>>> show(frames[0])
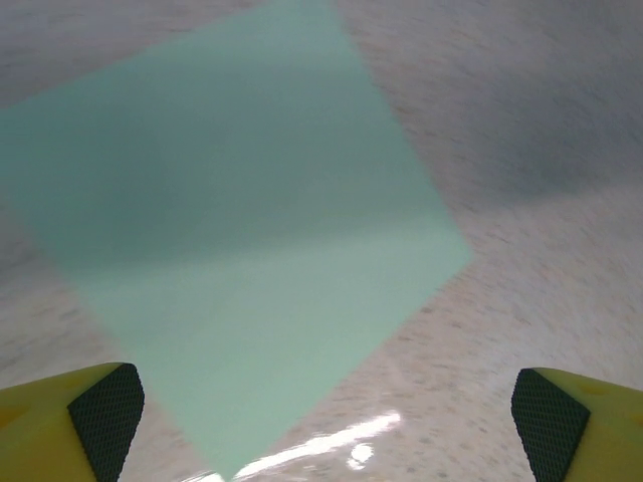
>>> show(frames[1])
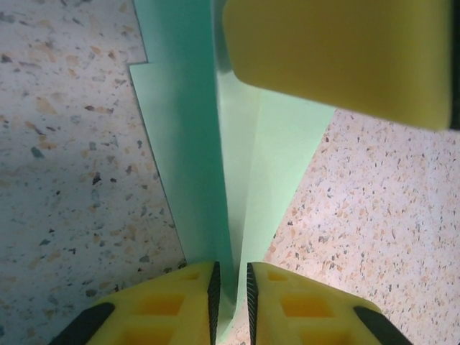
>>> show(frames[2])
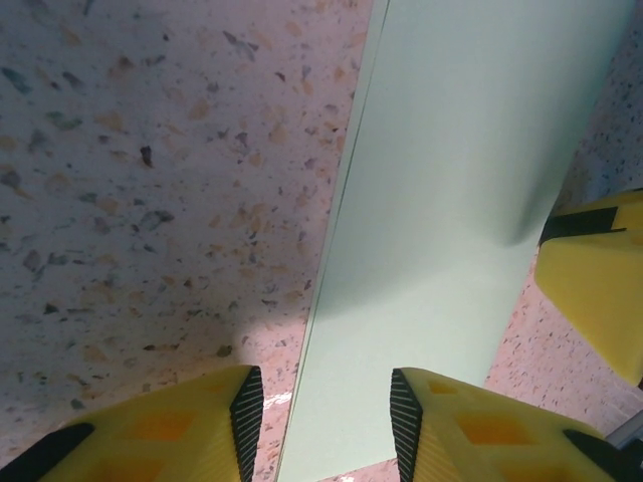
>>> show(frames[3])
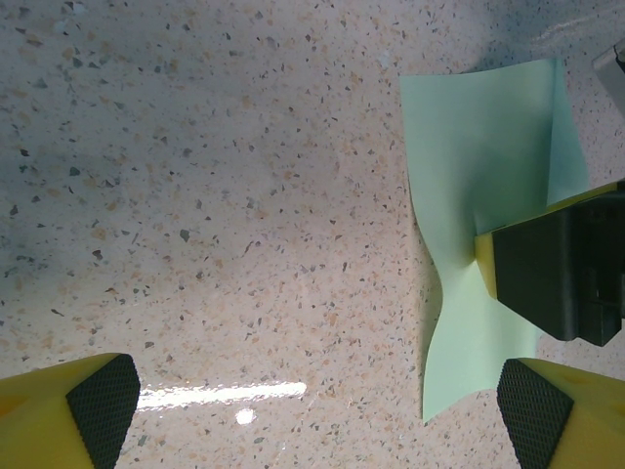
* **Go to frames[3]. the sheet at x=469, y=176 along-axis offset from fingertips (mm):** 140
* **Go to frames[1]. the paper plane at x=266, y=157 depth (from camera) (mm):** 108
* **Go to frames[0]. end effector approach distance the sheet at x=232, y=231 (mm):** 105
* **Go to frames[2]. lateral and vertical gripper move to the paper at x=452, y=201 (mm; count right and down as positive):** 36, -31
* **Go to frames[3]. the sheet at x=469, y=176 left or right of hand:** right
